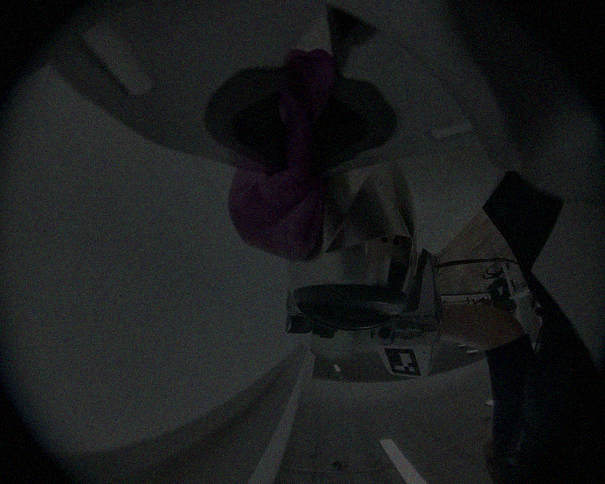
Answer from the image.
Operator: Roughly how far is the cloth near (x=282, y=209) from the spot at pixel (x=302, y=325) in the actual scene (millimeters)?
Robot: 1283
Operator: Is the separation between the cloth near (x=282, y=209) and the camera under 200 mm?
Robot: Yep
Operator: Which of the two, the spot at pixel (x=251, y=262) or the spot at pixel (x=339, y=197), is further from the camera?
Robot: spot at pixel (x=251, y=262)
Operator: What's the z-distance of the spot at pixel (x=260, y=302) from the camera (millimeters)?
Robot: 656
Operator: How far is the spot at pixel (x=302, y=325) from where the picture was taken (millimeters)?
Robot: 1168
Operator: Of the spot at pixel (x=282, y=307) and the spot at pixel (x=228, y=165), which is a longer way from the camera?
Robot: spot at pixel (x=282, y=307)
